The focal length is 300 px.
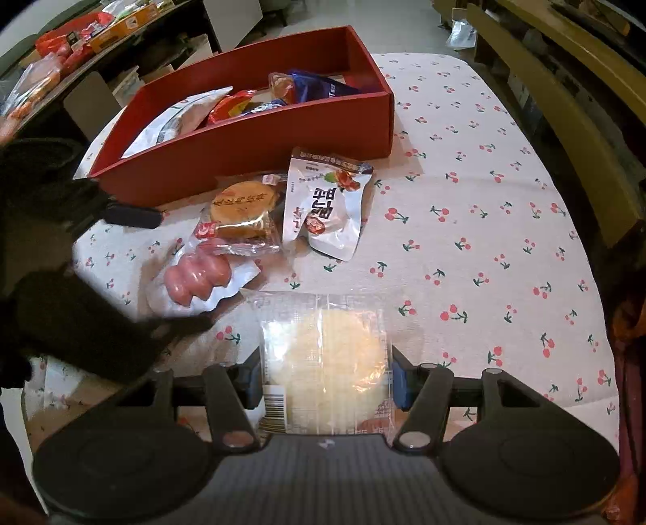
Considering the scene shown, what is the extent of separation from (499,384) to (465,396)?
1.2 centimetres

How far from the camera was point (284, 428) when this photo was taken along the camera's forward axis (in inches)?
4.35

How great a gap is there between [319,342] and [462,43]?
0.963 metres

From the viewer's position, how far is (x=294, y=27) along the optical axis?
1160mm

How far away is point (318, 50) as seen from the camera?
28.8 centimetres

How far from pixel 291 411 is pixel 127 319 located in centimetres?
9.8

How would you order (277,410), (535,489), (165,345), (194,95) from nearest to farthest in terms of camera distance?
(535,489) < (277,410) < (165,345) < (194,95)

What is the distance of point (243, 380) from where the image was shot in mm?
96

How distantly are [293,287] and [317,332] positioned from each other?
0.294 feet

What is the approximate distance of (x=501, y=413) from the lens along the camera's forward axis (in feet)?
0.193

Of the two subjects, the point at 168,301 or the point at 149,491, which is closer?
the point at 149,491

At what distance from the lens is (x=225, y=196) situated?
0.219 meters

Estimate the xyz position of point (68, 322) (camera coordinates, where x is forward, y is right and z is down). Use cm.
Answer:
(10.4, -12.3, 2.0)

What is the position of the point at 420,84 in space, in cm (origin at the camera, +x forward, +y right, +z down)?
(29.7, 11.6, -24.0)

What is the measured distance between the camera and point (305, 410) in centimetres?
11.2

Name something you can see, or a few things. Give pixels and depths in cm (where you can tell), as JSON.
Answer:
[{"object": "cluttered side table", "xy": [83, 58]}, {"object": "wooden bench", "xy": [565, 101]}, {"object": "cherry-print tablecloth", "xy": [484, 202], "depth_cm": 21.9}, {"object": "clear-wrapped pale rice cracker packet", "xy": [327, 355]}, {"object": "red box", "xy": [250, 141], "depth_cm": 21.3}, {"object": "white pouch", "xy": [327, 206], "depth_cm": 21.6}]

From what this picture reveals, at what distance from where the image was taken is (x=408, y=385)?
0.314 ft

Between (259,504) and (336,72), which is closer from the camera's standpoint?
(259,504)
